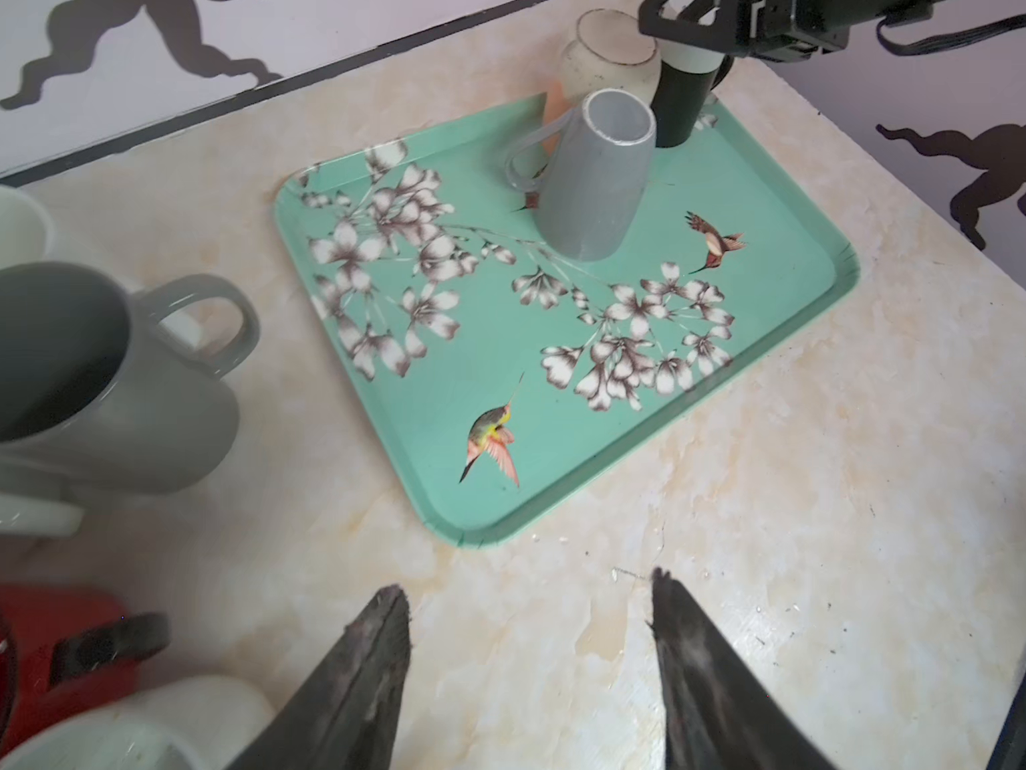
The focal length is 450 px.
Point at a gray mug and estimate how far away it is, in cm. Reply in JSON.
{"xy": [45, 374], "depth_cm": 22.1}
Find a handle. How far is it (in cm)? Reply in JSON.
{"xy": [178, 294], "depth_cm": 21.4}
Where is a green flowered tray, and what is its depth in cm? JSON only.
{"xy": [454, 307], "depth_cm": 34.8}
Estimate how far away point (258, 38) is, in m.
0.407
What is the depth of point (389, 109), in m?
0.420
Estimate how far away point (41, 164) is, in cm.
34.3
